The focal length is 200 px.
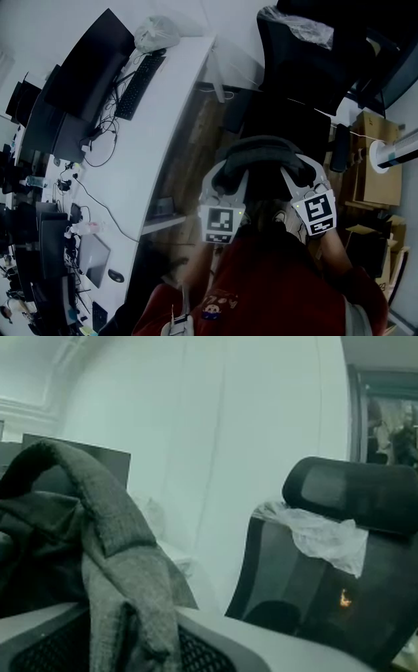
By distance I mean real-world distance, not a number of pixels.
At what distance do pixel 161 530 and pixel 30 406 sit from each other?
3371mm

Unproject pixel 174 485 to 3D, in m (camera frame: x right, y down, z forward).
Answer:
(-0.195, -0.109, 1.167)

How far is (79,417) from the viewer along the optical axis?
2373 mm

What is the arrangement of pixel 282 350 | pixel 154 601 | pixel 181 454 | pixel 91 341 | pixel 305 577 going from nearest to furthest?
1. pixel 154 601
2. pixel 305 577
3. pixel 282 350
4. pixel 181 454
5. pixel 91 341

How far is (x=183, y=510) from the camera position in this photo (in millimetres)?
1110

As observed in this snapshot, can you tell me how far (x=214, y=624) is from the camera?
0.290 feet

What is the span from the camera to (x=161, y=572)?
0.098 metres

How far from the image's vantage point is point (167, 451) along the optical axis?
4.014 feet

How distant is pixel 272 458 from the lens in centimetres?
84.4

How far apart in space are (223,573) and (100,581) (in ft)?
2.913

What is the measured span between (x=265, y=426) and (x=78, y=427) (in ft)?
8.712

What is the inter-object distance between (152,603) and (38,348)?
4.181 meters

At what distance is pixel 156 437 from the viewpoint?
4.237ft

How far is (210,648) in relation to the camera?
75 mm

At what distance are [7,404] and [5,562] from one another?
390.8 centimetres

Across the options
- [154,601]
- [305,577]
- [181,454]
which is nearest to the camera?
[154,601]

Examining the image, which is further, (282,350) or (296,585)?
(282,350)

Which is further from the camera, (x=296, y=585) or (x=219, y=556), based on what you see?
(x=219, y=556)

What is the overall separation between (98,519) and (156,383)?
153.9 centimetres

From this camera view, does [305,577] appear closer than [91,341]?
Yes

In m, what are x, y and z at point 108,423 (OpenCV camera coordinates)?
(-0.932, -0.814, 1.741)

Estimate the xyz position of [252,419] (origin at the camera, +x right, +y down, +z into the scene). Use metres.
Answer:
(0.205, -0.360, 0.898)

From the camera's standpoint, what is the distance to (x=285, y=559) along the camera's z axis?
57.7 centimetres
